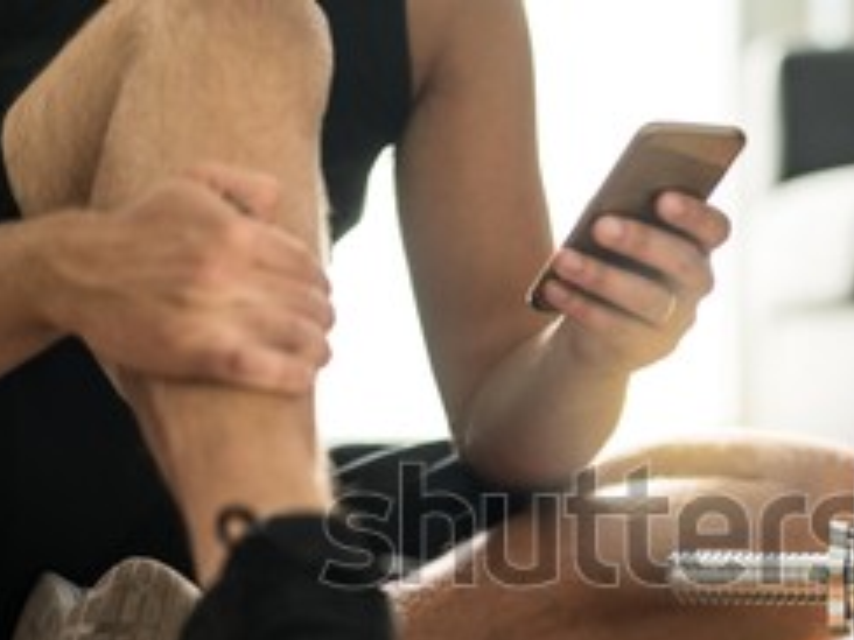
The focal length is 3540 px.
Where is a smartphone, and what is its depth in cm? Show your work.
Location: (649, 183)
Opposite edges: (526, 292), (733, 127)
Apparent size = sqrt((733 - 526)^2 + (292 - 127)^2) = 265 px
Physical size: about 13.3 cm
Depth = focal length * physical size / apparent size = 3540 * 13.3 / 265 = 177.7 cm
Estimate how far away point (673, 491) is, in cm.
205.7
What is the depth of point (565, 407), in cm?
194.5
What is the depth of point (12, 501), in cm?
189.5
